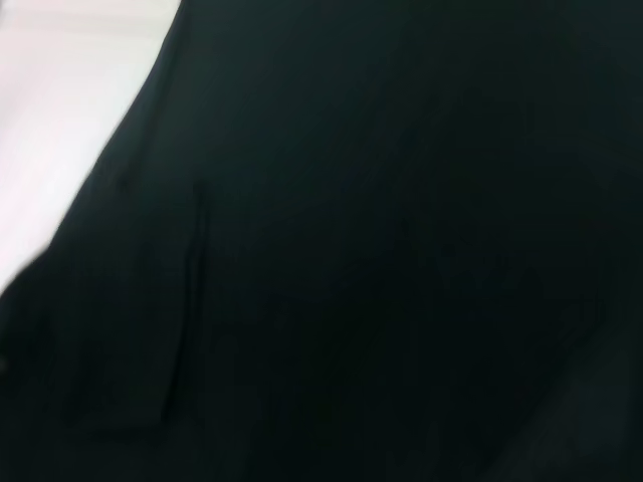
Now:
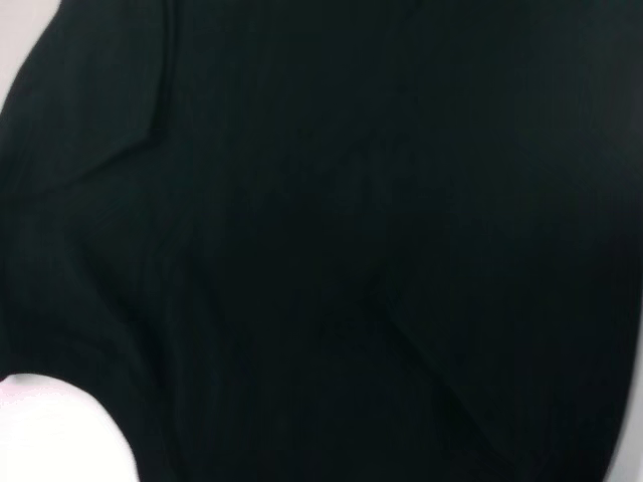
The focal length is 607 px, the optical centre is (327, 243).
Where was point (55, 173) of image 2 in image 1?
[31, 439]
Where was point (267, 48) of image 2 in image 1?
[293, 374]
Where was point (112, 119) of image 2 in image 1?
[106, 396]
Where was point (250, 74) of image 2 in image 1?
[272, 398]
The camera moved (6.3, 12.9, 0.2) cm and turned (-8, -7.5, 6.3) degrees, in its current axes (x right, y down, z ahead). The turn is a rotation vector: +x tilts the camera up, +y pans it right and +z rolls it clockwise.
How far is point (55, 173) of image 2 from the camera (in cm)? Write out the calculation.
In image 1: (31, 439)
Lens distortion: small
With the camera's turn undone = (31, 439) rotated by (8, 7.5, -6.3) degrees = (149, 366)
Disparity in y = 366 - 173 = 193 px
Pixels from centre = 366 - 243 = 123 px
Depth = (focal length * move down - pixels from centre * move ahead) / disparity = (607 * 12.9 - 123 * 0.2) / 193 = (7830.3 - 24.6) / 193 = 7805.7 / 193 = 40.4 cm
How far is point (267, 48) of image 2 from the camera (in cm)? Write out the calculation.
In image 1: (293, 374)
Lens distortion: small
With the camera's turn undone = (293, 374) rotated by (8, 7.5, -6.3) degrees = (382, 286)
Disparity in y = 286 - 48 = 238 px
Pixels from centre = 286 - 243 = 43 px
Depth = (focal length * move down - pixels from centre * move ahead) / disparity = (607 * 12.9 - 43 * 0.2) / 238 = (7830.3 - 8.6) / 238 = 7821.7 / 238 = 32.9 cm
